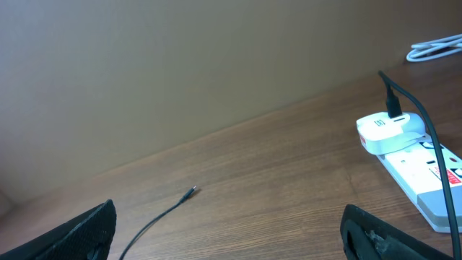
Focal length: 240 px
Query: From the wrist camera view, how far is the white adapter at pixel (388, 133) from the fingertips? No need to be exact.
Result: Roughly 28cm.
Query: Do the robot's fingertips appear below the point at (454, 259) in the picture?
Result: No.
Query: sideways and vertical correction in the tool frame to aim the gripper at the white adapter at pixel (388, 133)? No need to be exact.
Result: Right 20cm and down 5cm.
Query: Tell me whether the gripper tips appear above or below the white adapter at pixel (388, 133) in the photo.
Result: Below.
